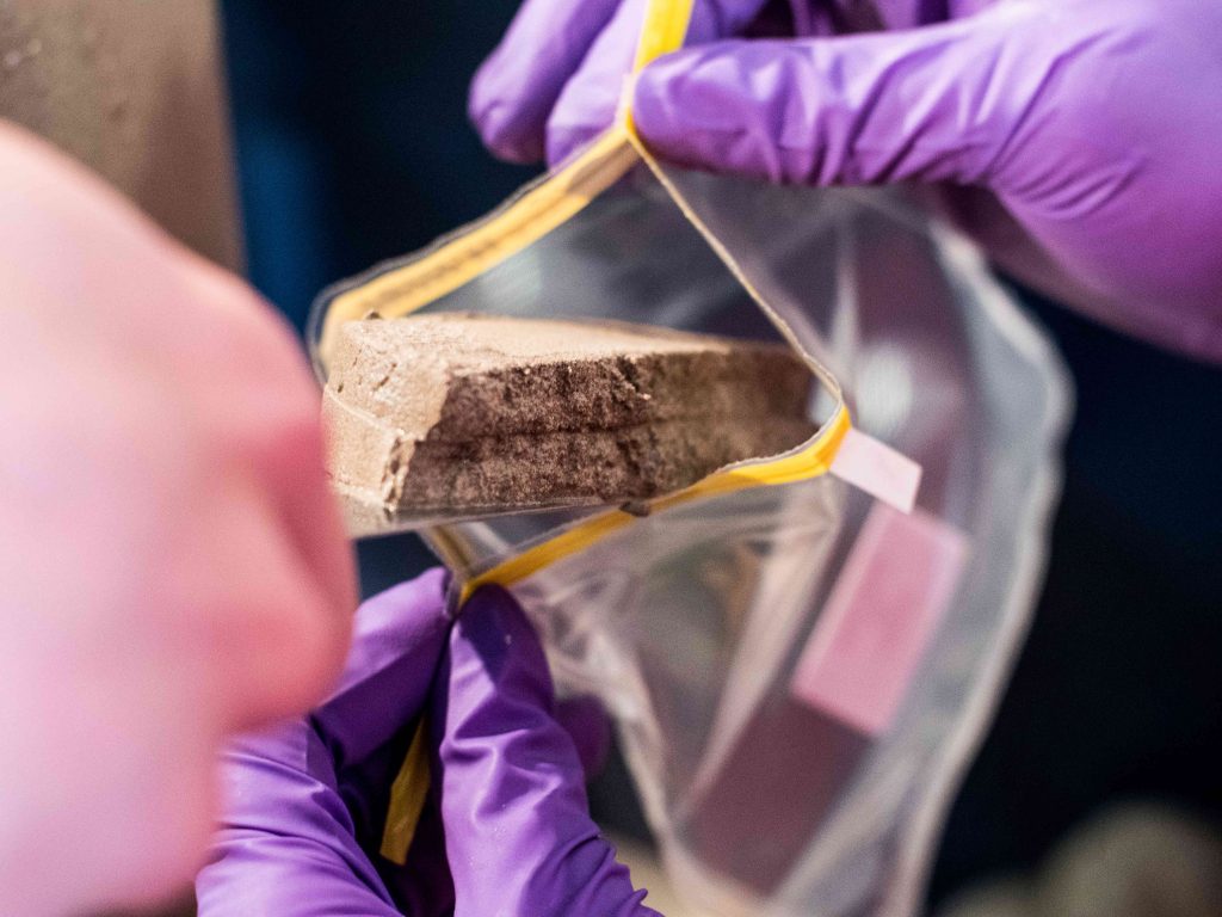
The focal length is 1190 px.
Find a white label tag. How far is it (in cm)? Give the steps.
Pixel: (877, 469)
Edges: (841, 447), (915, 496)
Size in pixels = √((915 − 841)² + (496 − 447)²) = 89 px
Physical size ≈ 1.7 cm
Distance from the camera = focal length × physical size ÷ size in pixels = 1190 × 1.7 ÷ 89 = 22.7 cm
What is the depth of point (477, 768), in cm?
20.5
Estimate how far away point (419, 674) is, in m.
0.217
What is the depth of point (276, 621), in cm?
12.7
